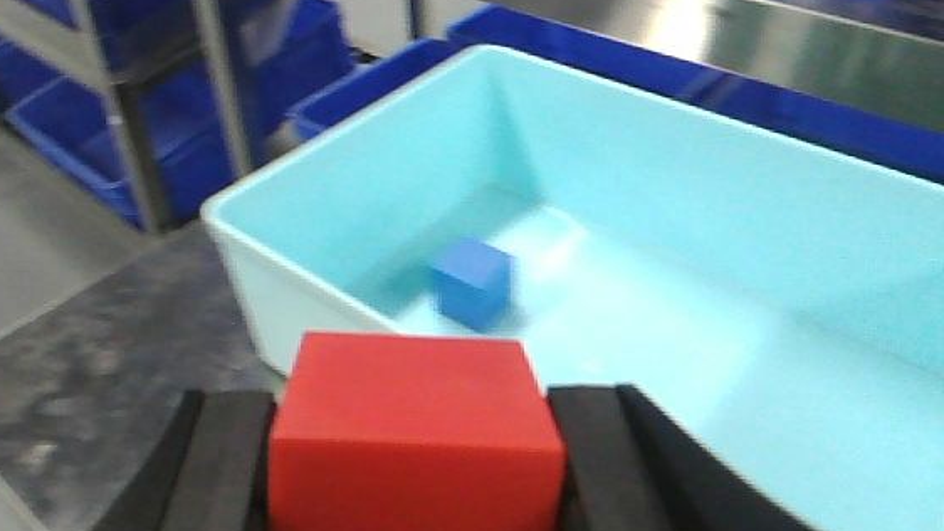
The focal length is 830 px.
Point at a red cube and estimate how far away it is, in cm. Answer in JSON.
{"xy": [414, 489], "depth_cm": 9.4}
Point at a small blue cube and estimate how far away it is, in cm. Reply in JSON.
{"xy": [472, 281], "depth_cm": 45.4}
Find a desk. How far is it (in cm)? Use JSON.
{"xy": [78, 380], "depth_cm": 49.8}
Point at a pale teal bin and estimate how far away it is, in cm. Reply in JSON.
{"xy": [299, 288], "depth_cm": 38.0}
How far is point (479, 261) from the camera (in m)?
0.462
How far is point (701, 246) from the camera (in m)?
0.485
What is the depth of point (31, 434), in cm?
47.1
